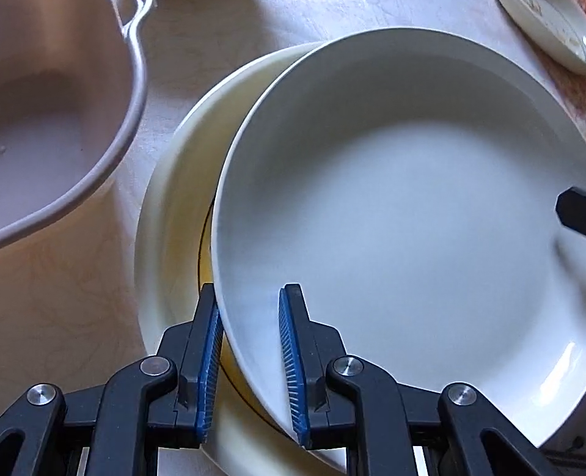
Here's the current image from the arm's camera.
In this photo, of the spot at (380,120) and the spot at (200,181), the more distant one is the spot at (380,120).
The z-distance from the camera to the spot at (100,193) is 14 centimetres.
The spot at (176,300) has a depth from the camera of 11 centimetres.
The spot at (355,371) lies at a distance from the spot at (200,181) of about 8 centimetres.
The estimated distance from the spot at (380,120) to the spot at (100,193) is 12 centimetres.
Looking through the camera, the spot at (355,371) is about 8 centimetres away.
